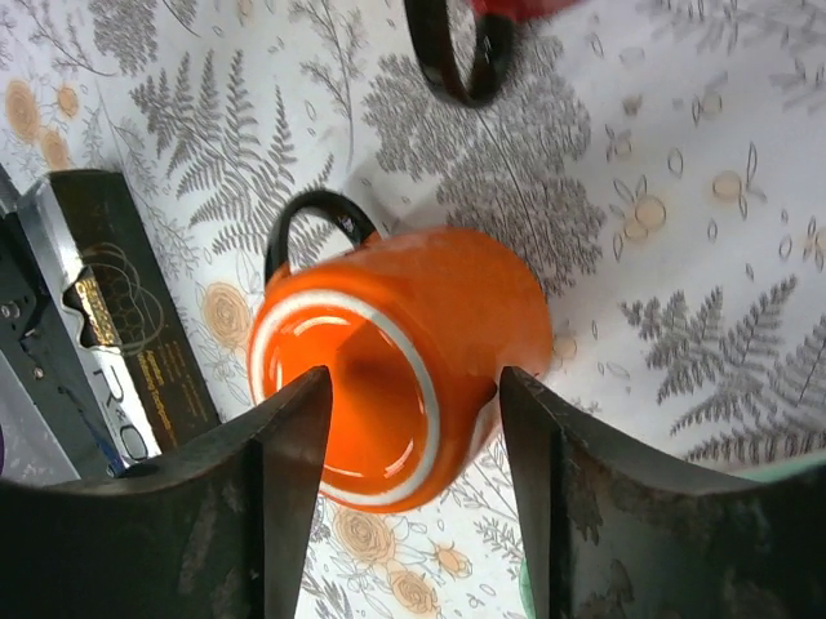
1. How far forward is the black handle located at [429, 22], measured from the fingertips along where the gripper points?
6.4 cm.
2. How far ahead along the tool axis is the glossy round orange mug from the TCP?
0.7 cm.
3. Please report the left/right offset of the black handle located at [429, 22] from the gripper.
Right: 0.5 cm.
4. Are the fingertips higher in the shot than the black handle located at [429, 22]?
No.
